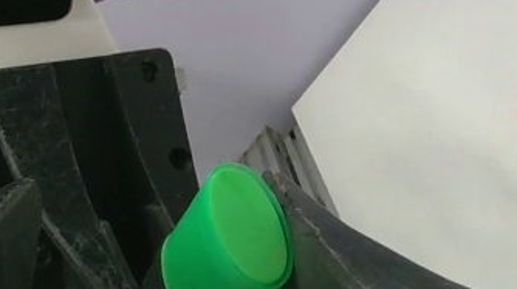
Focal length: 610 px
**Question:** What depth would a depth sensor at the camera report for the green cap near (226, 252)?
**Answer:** 4.4 inches

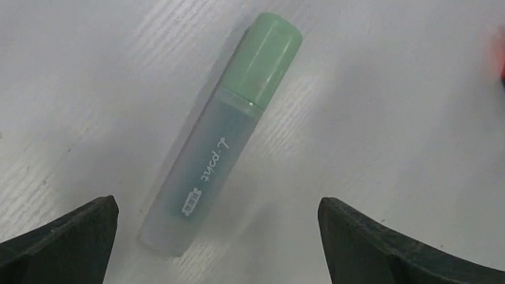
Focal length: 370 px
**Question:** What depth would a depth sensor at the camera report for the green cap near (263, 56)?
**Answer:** 6.4 inches

